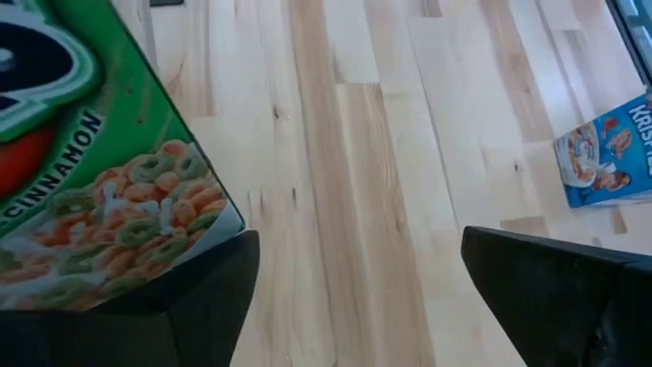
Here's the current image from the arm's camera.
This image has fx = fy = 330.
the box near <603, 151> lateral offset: right 0.227 metres
